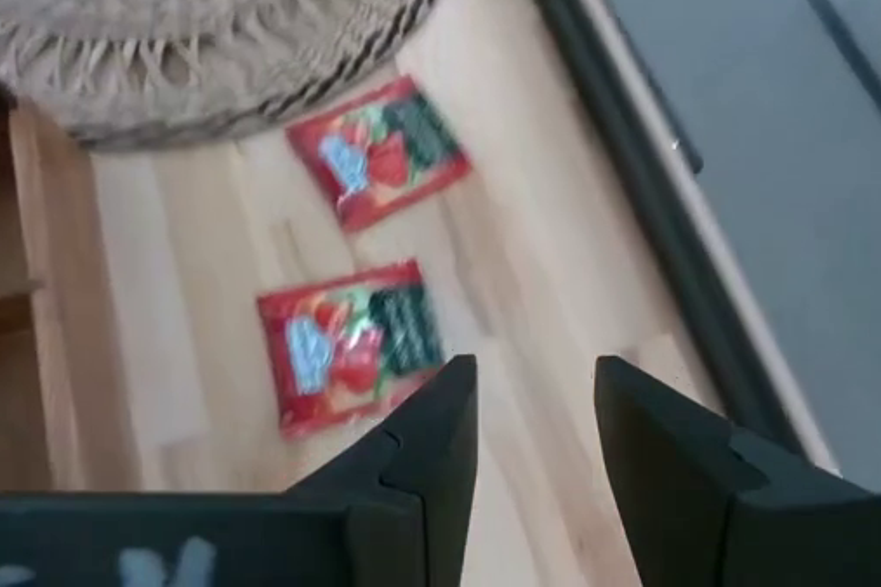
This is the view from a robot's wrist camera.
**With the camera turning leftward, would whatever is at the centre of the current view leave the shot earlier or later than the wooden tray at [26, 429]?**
Earlier.

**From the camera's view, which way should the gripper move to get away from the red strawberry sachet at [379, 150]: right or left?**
Right.

